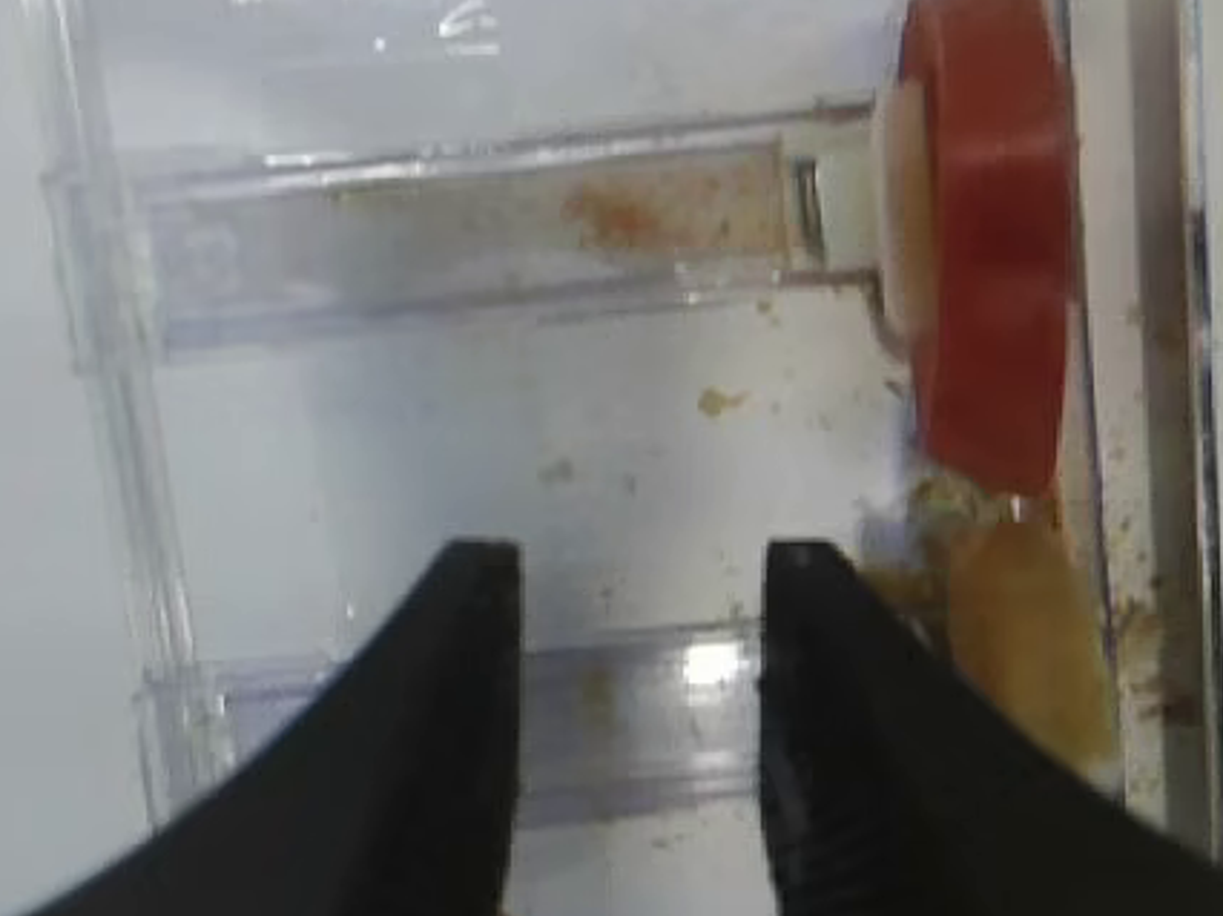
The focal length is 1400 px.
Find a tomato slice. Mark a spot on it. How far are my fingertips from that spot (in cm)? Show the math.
Where the fingertips would meet: pixel (644, 641), depth ≈ 12.1 cm
Tomato slice: pixel (989, 363), depth ≈ 19.9 cm
Forward = object depth − fingertip depth = 19.9 − 12.1 = 7.8 cm
Right of the fingertips ≈ 4.9 cm
Down from the fingertips ≈ -2.1 cm
Distance = √(forward² + right² + down²) = √(7.8² + 4.9² + (-2.1)²) = 9.4 cm
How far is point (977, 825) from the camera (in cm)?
7.3
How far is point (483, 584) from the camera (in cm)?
10.5
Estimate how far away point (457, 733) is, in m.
0.090
